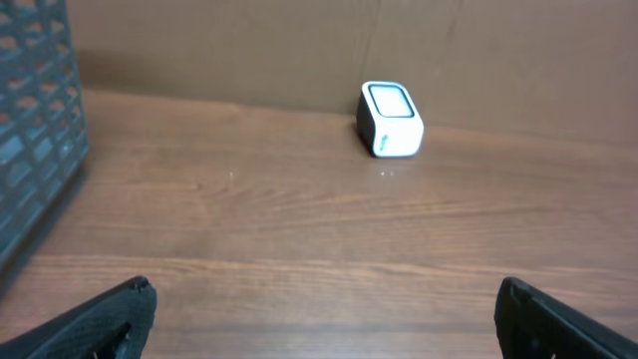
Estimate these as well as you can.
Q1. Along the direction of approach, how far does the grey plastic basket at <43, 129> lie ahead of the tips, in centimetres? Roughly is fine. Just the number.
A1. 21

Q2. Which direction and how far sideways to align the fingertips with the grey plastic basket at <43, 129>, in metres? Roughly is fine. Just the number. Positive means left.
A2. 0.25

